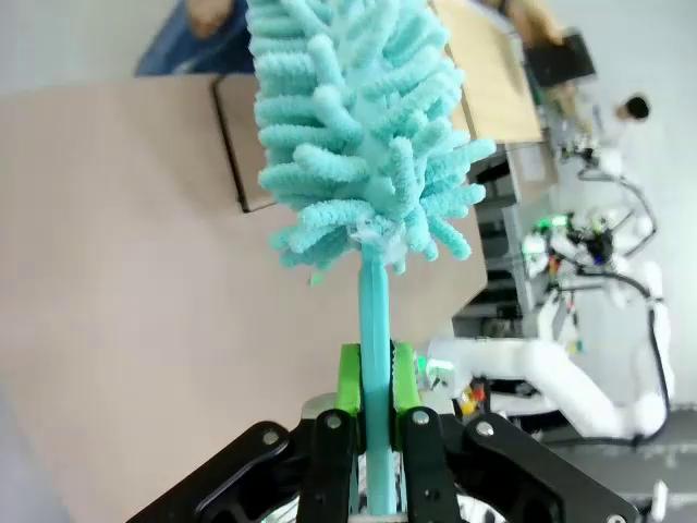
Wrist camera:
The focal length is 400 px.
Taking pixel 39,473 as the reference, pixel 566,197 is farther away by 263.4 centimeters.
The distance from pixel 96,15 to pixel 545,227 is 262.8 centimeters.
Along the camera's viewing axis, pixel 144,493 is 39.7 centimeters out.
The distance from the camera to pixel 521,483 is 8.0 centimeters.
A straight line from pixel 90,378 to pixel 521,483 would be 45.8 centimeters long.
